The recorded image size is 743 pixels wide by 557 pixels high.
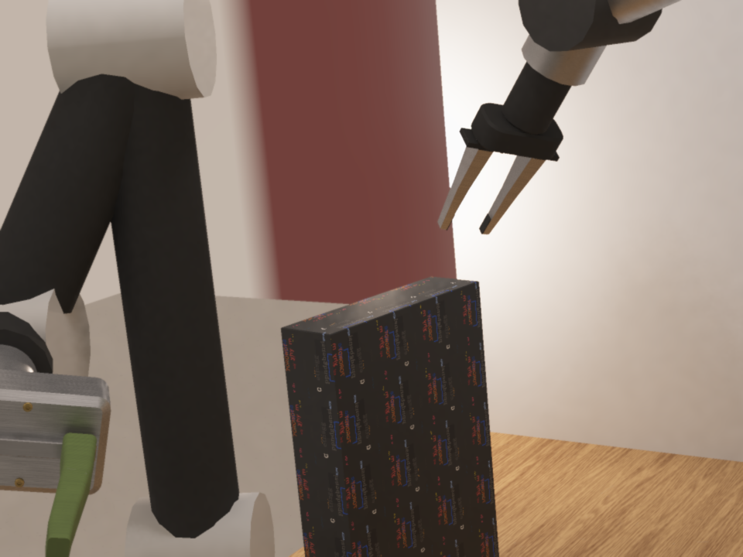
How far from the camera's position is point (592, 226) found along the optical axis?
1.51 m

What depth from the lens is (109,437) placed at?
472.5 centimetres

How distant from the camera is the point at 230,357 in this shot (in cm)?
567.6

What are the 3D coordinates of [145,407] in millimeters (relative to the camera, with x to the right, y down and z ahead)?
(-152, 87, 876)

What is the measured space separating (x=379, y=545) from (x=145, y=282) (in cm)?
35.3

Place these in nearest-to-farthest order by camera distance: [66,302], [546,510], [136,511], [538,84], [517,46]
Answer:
[66,302] < [136,511] < [538,84] < [546,510] < [517,46]

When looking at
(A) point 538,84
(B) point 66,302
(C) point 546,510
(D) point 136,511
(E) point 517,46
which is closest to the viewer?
(B) point 66,302

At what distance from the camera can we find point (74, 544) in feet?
12.41

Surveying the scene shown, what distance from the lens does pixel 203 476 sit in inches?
34.72

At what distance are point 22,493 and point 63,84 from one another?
11.938 feet

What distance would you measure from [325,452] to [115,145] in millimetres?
343

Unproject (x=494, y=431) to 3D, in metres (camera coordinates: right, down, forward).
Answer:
(0.156, 0.194, 1.651)

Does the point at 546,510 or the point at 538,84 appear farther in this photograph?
the point at 546,510

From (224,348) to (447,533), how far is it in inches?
186.49

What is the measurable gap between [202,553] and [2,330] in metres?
0.22

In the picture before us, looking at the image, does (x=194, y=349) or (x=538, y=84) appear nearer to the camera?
(x=194, y=349)

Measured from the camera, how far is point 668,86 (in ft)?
4.68

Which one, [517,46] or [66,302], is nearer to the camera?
[66,302]

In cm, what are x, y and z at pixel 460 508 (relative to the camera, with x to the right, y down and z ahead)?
(7.9, 20.5, 115.8)

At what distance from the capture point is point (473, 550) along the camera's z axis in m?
1.18

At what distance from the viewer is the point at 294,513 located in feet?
12.68

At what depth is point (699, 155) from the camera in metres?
1.43

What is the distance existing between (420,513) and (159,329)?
0.36m
